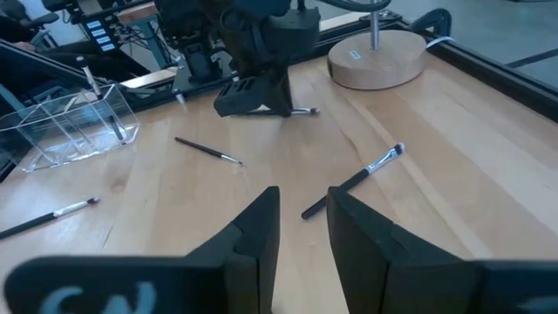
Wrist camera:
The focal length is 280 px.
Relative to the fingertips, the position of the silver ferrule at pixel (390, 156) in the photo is higher.
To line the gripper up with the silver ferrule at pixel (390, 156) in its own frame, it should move 10.8 cm to the right and 4.9 cm down.
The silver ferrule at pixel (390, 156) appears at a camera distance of 29.5 cm.
